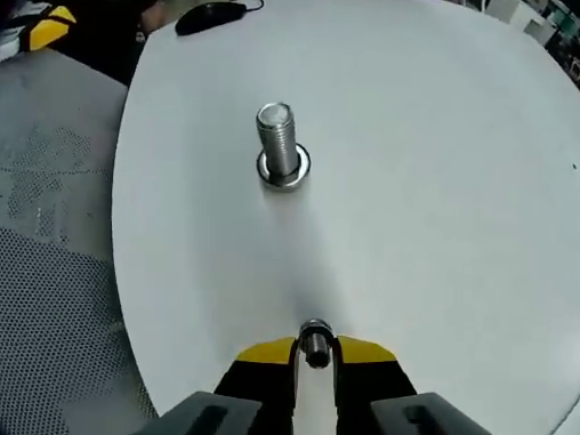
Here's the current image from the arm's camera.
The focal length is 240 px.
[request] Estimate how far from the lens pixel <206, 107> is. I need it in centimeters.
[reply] approx. 20.6 centimeters
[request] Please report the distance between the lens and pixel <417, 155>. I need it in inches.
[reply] approx. 6.9 inches
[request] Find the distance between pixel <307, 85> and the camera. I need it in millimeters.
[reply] approx. 206 millimeters
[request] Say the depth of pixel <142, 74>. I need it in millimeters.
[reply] approx. 248 millimeters
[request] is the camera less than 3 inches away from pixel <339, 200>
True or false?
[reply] false
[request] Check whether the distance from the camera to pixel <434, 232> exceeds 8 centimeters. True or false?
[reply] true
